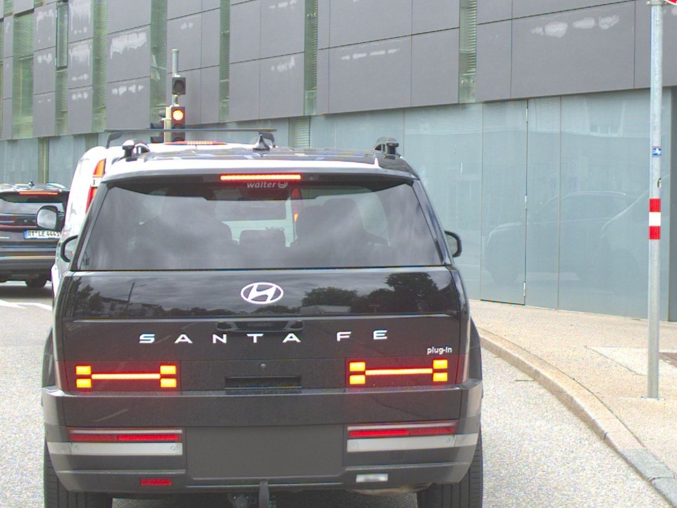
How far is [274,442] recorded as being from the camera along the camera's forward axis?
24.2 feet

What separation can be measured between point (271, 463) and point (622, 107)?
16.5 m

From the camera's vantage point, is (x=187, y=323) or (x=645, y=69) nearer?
(x=187, y=323)

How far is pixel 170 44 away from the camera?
38.8 metres

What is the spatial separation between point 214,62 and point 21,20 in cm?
1585

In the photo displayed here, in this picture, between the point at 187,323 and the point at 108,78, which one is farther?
the point at 108,78

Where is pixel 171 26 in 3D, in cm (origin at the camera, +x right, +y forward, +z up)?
(-346, 3890, 468)

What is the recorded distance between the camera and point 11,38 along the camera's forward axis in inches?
2262

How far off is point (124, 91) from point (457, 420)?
34713mm

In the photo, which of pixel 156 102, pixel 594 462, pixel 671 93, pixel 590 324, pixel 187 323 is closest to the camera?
pixel 187 323

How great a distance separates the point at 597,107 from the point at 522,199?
228 cm

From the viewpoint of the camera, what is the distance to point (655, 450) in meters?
10.7

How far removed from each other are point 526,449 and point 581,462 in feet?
2.03

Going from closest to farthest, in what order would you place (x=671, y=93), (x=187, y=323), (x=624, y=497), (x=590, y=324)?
(x=187, y=323)
(x=624, y=497)
(x=590, y=324)
(x=671, y=93)

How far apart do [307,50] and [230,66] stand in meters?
3.89

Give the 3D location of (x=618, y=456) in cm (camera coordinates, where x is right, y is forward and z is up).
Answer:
(159, 1065, -114)

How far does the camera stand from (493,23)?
2646 cm

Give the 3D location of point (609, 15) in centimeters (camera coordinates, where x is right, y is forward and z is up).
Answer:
(337, 2326, 295)

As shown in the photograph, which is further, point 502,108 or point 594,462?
point 502,108

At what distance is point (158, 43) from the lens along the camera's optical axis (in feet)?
129

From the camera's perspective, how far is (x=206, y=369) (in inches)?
290

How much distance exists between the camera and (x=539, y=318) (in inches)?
830

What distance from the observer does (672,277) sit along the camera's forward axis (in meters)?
22.4
